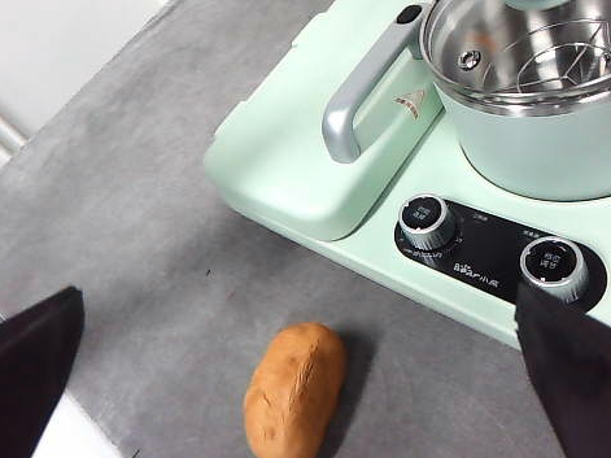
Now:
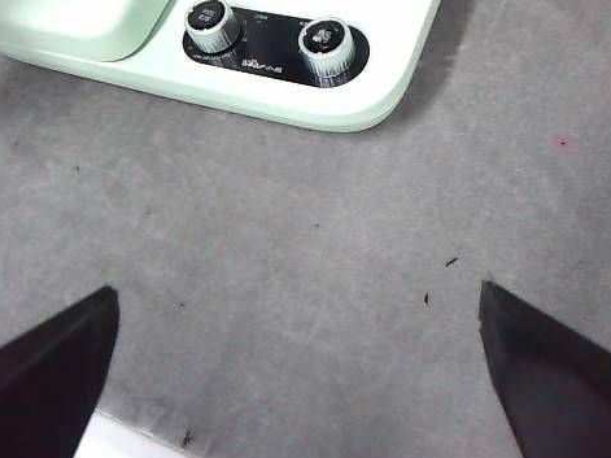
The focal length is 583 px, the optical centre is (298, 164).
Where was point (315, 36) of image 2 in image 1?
[541, 260]
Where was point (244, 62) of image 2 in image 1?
[456, 267]
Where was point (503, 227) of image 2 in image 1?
out of view
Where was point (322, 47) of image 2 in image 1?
[548, 274]
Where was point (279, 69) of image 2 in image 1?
[495, 283]
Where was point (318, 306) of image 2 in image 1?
out of view
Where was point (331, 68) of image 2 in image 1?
[558, 297]
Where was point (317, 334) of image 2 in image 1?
out of view
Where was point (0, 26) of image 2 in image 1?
[235, 193]
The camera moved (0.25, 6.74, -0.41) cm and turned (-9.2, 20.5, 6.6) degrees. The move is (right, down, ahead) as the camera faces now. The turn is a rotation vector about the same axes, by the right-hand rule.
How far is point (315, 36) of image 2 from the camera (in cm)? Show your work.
In image 1: (541, 260)
Lens distortion: small
Without the rotation = (541, 260) rotated by (9.2, -20.5, -6.6) degrees = (322, 147)
Disparity in y = 147 − 36 = 111 px
Pixels from centre = 147 − 164 = -17 px
Depth = (focal length × move down − pixels from centre × move ahead) ÷ disparity = (583 × 6.74 − (-17) × (-0.41)) ÷ 111 = (3929.42 − 6.97) ÷ 111 = 3922.45 ÷ 111 = 35.3 cm
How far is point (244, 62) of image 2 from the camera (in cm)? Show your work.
In image 1: (456, 267)
Lens distortion: small
Without the rotation = (456, 267) rotated by (9.2, -20.5, -6.6) degrees = (248, 164)
Disparity in y = 164 − 62 = 102 px
Pixels from centre = 164 − 164 = 0 px
Depth = (focal length × move down − pixels from centre × move ahead) ÷ disparity = (583 × 6.74 − 0 × (-0.41)) ÷ 102 = (3929.42 − 0) ÷ 102 = 3929.42 ÷ 102 = 38.5 cm
